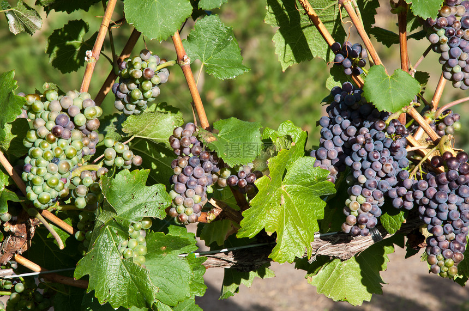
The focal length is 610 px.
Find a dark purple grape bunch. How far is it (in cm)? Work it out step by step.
Location: (190, 175)
Edges: (189, 223), (192, 123)
Apparent span = sqrt((192 - 189)**2 + (223 - 123)**2) = 100 px
Physical span ~ 11.7 cm
Depth = focal length * physical span / apparent span = 610 * 11.7 / 100 = 71.4 cm
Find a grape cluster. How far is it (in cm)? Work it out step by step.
Location: (361, 154)
Edges: (349, 82), (368, 233)
Apparent span = sqrt((368 - 349)**2 + (233 - 82)**2) = 152 px
Physical span ~ 18.4 cm
Depth = focal length * physical span / apparent span = 610 * 18.4 / 152 = 73.8 cm
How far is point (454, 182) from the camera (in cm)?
70.0
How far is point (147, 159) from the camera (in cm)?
82.2
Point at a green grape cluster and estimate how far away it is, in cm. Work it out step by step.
Location: (57, 142)
Edges: (37, 207), (72, 91)
Apparent span = sqrt((72 - 37)**2 + (207 - 91)**2) = 121 px
Physical span ~ 13.7 cm
Depth = focal length * physical span / apparent span = 610 * 13.7 / 121 = 69.1 cm
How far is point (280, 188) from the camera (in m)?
0.732
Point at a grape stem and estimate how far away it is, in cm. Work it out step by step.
Location: (190, 80)
Edges: (174, 33), (207, 129)
Apparent span = sqrt((207 - 174)**2 + (129 - 33)**2) = 102 px
Physical span ~ 12.4 cm
Depth = focal length * physical span / apparent span = 610 * 12.4 / 102 = 74.2 cm
